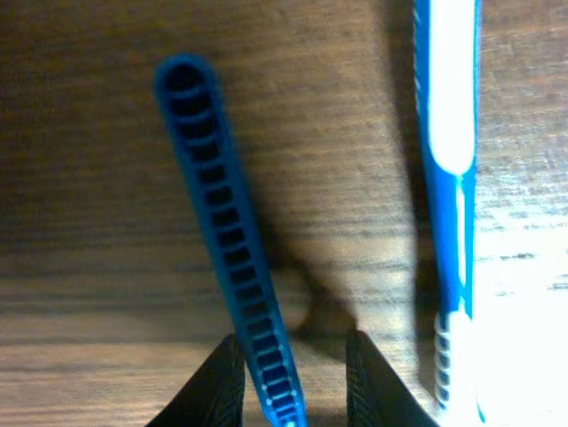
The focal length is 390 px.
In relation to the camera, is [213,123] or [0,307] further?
[0,307]

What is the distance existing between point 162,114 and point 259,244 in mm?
35

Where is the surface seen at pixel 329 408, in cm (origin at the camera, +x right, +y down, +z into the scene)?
(1.3, 5.3, 10.7)

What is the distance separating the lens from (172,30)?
3.02 inches

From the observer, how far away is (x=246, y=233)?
0.281 feet

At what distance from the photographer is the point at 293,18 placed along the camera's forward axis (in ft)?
0.245

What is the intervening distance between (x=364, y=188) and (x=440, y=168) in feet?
0.057

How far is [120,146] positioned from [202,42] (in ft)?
0.094

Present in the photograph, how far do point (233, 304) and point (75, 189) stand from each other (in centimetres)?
4.5

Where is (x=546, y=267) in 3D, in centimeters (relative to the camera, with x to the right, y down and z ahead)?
(6.1, 1.2, 8.9)

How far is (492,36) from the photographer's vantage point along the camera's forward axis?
0.241 feet

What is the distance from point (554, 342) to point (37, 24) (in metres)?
0.137

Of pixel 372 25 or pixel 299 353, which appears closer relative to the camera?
pixel 372 25

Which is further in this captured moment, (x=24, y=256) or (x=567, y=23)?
(x=24, y=256)

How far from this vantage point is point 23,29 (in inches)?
3.09

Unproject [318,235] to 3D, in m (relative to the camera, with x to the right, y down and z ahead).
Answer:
(0.008, 0.005, 0.090)

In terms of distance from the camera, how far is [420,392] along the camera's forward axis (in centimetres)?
10.3

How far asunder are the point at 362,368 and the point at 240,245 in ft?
0.115

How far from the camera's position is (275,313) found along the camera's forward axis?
0.093 metres

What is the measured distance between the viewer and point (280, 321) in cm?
9.4

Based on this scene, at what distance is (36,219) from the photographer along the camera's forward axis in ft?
0.304
